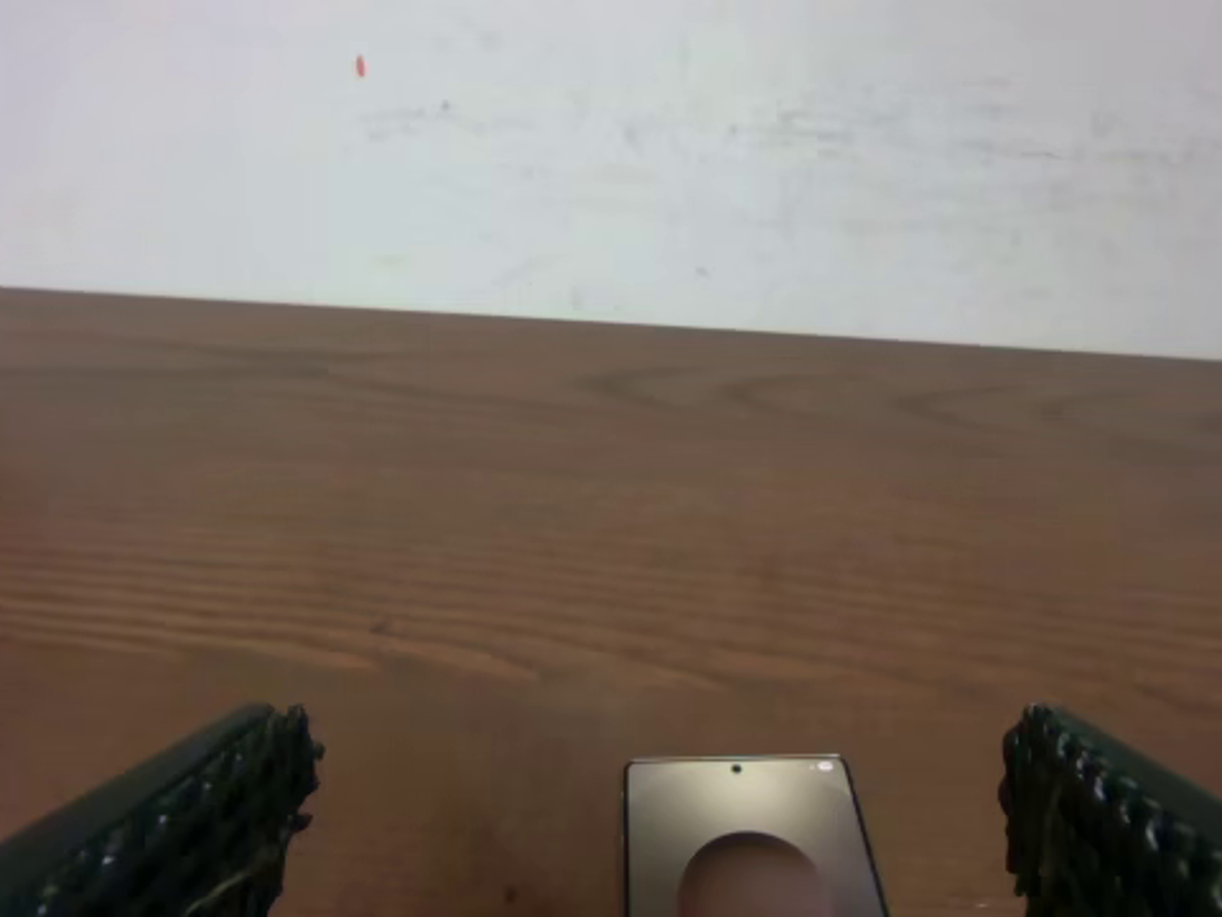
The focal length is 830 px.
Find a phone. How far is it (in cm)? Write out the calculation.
Pixel: (742, 826)
Opposite edges: (622, 836), (866, 836)
Size in pixels = 866 - 622 = 244 px
True size ~ 7.6 cm
Depth = focal length * true size / size in pixels = 830 * 7.6 / 244 = 25.9 cm
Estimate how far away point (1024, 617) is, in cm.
36.5
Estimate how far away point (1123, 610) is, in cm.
37.2
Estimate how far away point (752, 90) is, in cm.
52.9
